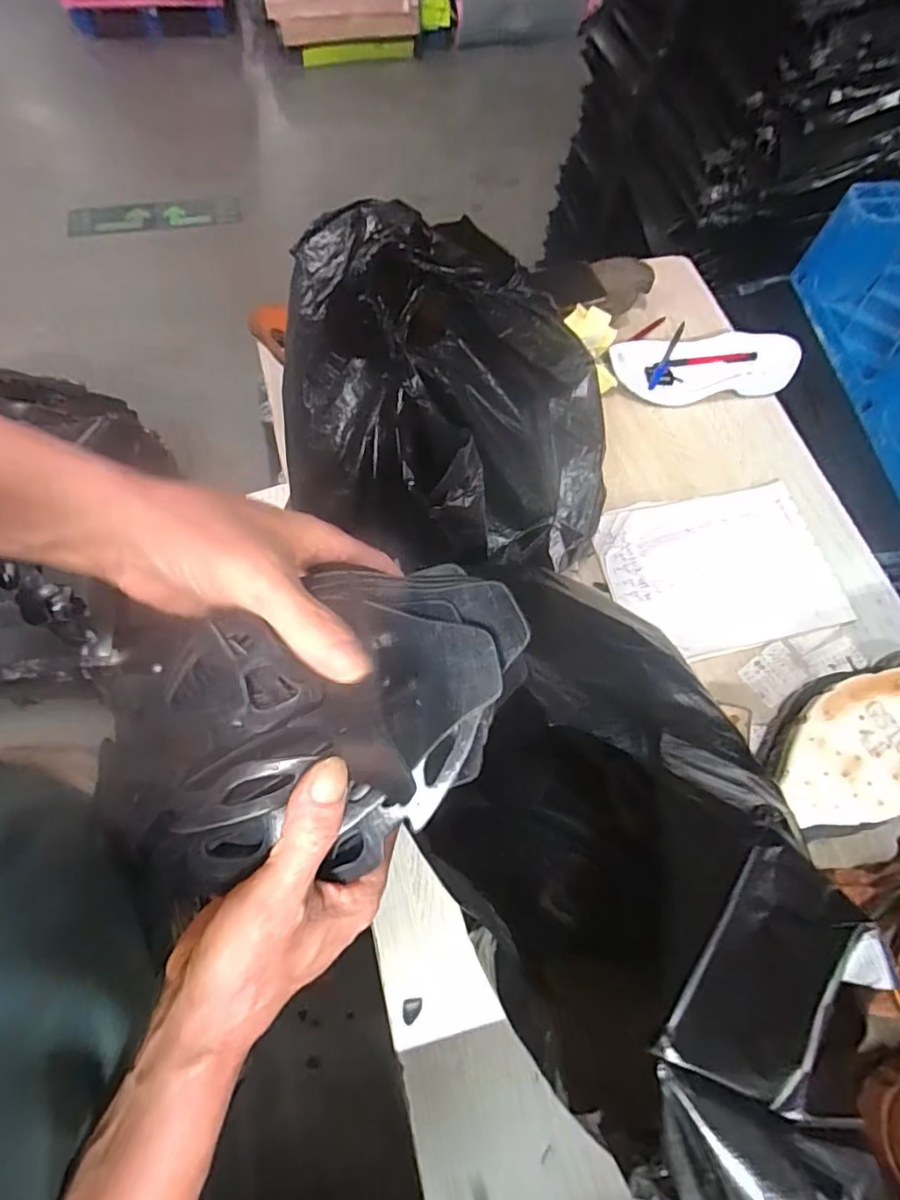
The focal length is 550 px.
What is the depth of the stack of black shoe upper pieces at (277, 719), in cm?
24.8
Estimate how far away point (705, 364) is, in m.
0.74
